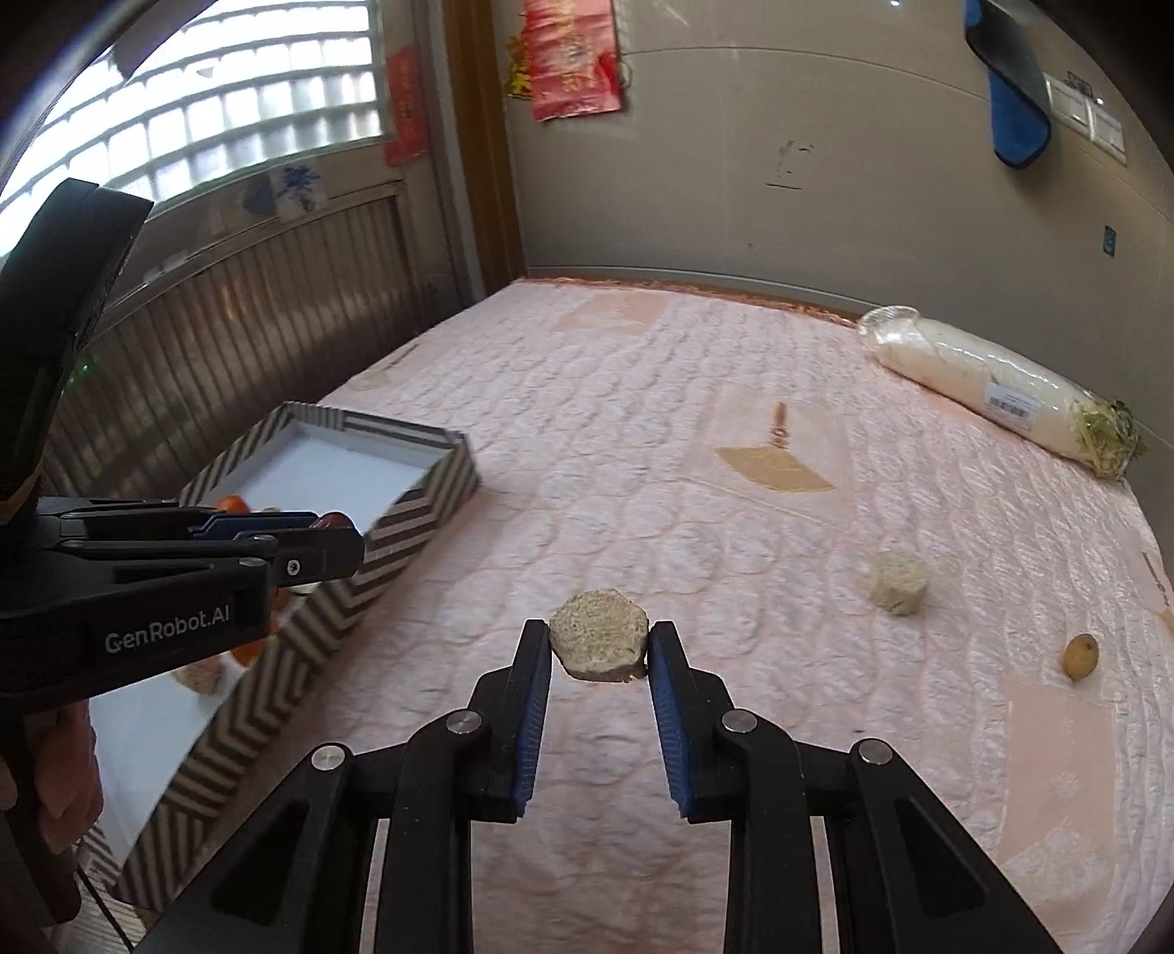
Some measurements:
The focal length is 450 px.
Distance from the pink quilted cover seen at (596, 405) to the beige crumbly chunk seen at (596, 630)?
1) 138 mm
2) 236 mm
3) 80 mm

2

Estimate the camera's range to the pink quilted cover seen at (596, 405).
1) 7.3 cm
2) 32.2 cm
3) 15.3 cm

2

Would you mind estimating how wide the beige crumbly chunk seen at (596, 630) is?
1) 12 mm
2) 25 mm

2

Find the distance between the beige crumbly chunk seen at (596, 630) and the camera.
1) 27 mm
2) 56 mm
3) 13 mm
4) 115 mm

4

